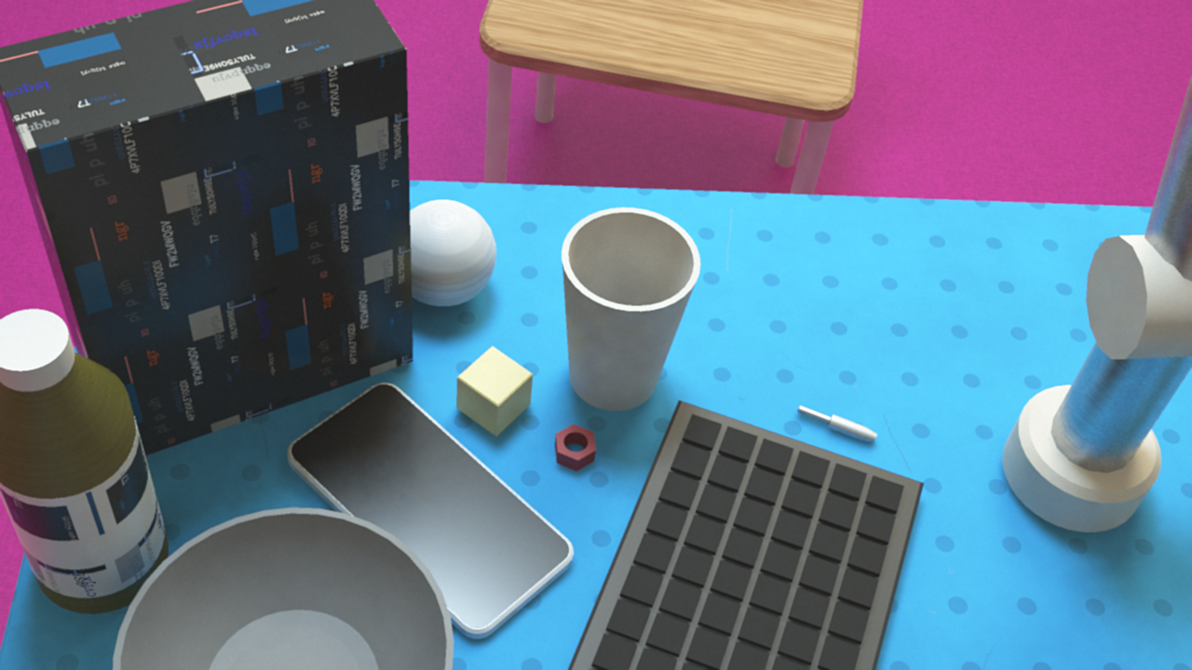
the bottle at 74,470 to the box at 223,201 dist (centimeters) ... 12.7
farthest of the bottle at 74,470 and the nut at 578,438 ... nut
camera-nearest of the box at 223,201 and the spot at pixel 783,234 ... box at 223,201
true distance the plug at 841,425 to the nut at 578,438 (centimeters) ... 13.7
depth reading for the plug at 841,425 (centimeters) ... 75.5
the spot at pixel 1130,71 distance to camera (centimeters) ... 246.4
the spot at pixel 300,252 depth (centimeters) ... 66.2
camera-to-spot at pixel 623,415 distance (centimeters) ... 75.6
